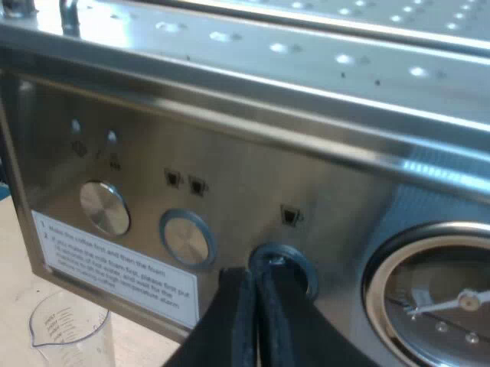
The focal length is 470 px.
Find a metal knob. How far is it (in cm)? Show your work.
Location: (105, 206)
Opposite edges: (87, 183), (124, 233)
Apparent size = √((124 − 87)² + (233 − 183)²) = 62 px
Physical size ≈ 1.9 cm
Distance from the camera = focal length × physical size / apparent size = 470 × 1.9 / 62 = 14.4 cm
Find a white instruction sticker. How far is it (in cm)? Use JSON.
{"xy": [115, 264], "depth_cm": 15.6}
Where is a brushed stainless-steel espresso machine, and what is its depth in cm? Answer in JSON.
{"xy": [306, 176], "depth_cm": 10.8}
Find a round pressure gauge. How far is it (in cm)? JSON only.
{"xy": [436, 298], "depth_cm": 10.9}
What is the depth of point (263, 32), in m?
0.131
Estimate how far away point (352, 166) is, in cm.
10.3
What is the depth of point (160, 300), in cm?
15.4
